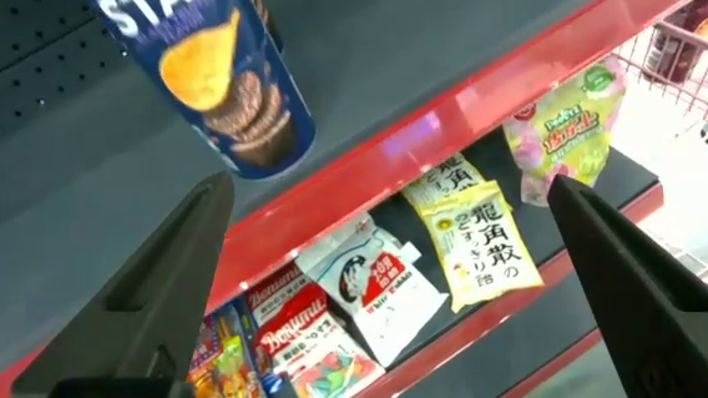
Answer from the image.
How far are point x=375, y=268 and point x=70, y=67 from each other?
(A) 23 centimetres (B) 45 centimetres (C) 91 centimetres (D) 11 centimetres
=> B
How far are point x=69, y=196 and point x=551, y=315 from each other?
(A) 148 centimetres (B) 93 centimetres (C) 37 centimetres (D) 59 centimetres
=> B
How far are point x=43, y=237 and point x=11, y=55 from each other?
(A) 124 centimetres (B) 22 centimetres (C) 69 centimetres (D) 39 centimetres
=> B
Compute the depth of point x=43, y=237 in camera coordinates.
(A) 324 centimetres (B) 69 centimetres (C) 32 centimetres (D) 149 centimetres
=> C
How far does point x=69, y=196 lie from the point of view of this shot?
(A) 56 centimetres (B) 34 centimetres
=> B
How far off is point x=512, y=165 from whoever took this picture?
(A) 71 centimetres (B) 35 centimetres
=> A
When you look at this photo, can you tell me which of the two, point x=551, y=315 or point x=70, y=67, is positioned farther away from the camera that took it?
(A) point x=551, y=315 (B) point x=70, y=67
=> A
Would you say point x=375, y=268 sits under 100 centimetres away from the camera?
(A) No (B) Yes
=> B
